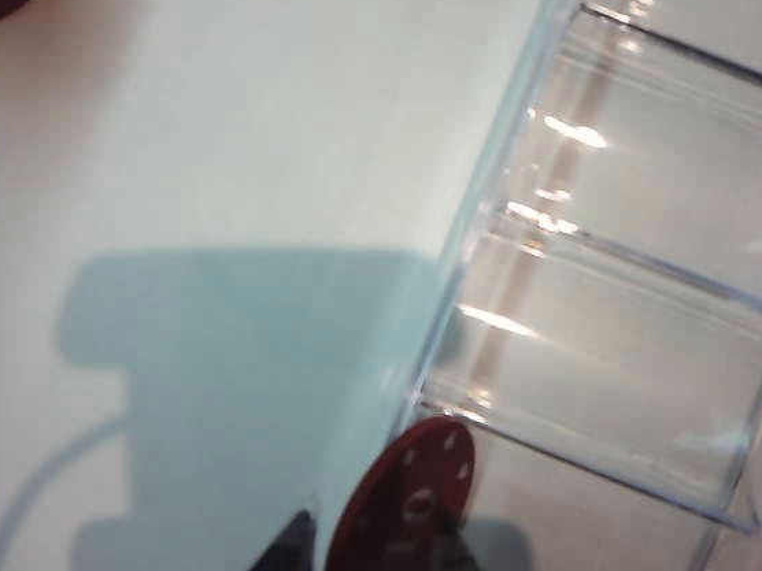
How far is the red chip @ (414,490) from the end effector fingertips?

1.0 cm

